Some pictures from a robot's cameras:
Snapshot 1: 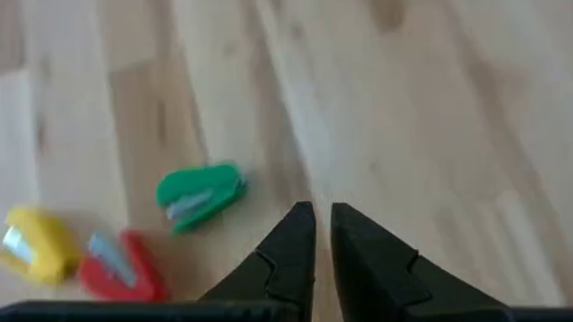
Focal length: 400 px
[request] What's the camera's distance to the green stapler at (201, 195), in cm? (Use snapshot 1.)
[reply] 17.6 cm.
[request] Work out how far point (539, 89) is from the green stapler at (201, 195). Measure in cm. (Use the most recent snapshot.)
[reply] 16.6 cm.
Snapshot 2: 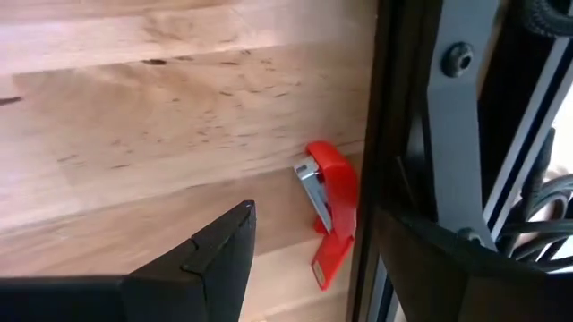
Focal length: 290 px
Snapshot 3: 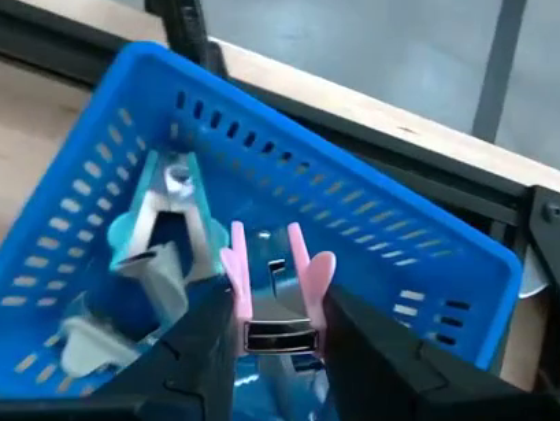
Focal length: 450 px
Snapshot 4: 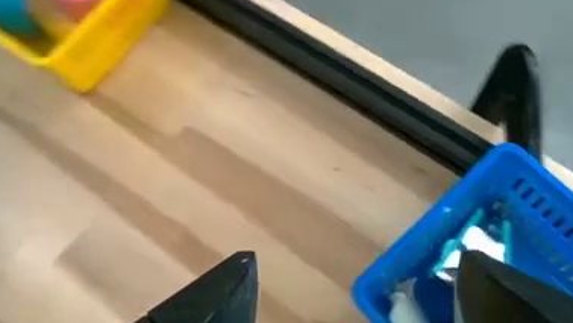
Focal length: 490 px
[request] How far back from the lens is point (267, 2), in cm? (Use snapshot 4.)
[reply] 34.5 cm.
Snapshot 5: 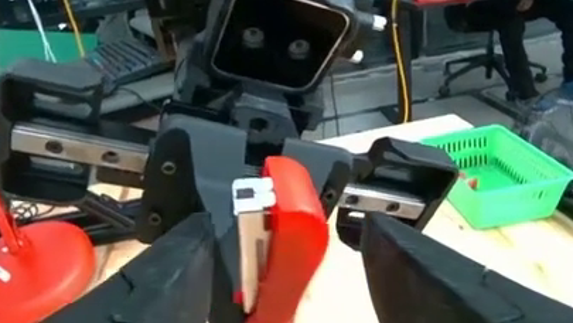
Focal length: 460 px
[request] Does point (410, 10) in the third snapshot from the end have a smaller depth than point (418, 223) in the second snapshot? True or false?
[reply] False.
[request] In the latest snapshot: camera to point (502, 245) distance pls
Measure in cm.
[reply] 50.2 cm.
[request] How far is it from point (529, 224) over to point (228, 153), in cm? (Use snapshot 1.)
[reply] 14.0 cm.
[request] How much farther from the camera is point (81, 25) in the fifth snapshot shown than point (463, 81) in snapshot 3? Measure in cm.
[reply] 209.6 cm.
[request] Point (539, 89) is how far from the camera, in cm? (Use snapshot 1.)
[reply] 18.9 cm.
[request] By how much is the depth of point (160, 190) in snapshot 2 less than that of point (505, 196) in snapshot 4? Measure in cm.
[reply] 15.6 cm.
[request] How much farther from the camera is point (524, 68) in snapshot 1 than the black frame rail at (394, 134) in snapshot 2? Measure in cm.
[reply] 9.5 cm.
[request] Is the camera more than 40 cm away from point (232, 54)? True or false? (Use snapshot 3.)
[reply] False.
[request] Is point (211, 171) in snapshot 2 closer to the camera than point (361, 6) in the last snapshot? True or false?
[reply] True.
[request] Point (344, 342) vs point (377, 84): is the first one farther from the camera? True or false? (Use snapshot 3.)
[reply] False.
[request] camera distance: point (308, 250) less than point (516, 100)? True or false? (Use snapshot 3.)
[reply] True.
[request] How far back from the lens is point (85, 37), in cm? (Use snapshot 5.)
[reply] 316.7 cm.
